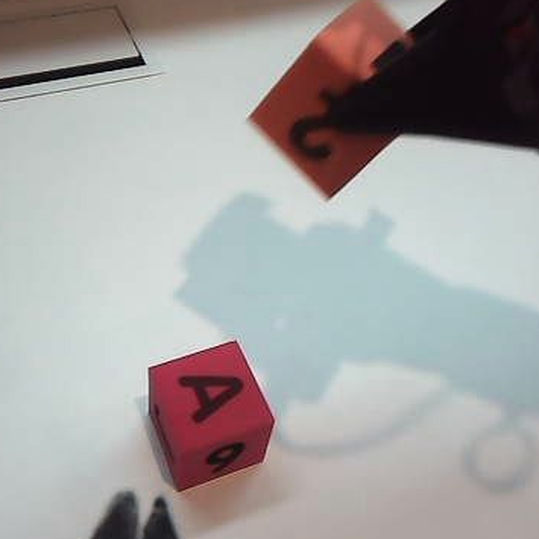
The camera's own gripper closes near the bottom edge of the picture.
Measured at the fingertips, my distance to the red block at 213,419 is 25.4 cm.
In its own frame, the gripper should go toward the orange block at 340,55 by 5.6 cm right and 1.7 cm up.
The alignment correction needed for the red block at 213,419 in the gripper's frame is 0.9 cm right and 16.3 cm down.
